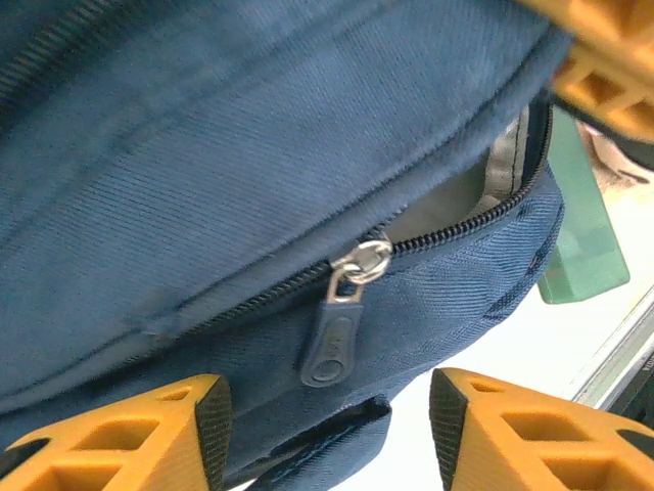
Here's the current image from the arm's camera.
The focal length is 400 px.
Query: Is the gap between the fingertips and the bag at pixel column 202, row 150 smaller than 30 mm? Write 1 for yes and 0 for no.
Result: 0
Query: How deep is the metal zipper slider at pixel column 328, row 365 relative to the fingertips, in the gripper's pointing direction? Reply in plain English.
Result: The gripper's remaining advance to be level with the metal zipper slider at pixel column 328, row 365 is 0.6 cm.
